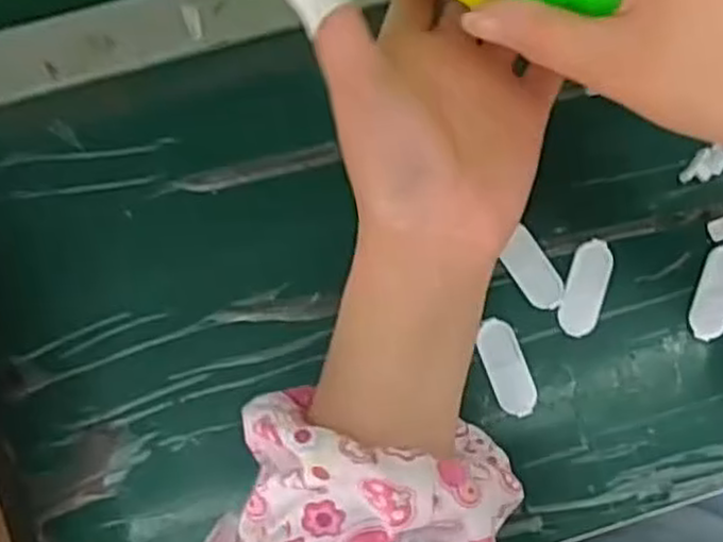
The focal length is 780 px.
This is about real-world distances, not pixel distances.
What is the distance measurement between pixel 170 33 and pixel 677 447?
34.2cm

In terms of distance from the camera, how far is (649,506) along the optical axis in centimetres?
36.5

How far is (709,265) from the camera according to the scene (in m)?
0.38

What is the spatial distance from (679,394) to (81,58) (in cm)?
35.5

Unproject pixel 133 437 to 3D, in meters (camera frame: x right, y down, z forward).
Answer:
(-0.109, 0.083, 0.405)

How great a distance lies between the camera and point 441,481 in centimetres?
28.3

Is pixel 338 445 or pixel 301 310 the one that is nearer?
pixel 338 445

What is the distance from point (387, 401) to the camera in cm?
31.7

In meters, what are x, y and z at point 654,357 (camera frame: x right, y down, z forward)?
(0.149, 0.043, 0.379)

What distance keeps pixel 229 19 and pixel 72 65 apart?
0.272 ft

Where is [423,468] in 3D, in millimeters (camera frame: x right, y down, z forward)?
(23, 73, 284)

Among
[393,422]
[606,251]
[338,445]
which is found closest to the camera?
[338,445]

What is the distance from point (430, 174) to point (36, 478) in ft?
0.82

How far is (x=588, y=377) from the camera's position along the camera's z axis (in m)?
0.38

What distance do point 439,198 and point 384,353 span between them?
6.5cm

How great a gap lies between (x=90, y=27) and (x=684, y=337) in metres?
0.35

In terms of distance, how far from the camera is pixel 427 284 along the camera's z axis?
307 mm

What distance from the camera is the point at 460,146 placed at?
31.1 centimetres

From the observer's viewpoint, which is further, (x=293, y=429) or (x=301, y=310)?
(x=301, y=310)

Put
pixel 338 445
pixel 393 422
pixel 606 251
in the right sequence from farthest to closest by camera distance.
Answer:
1. pixel 606 251
2. pixel 393 422
3. pixel 338 445

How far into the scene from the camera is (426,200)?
29.7 centimetres

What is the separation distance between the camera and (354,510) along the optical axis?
0.30 m
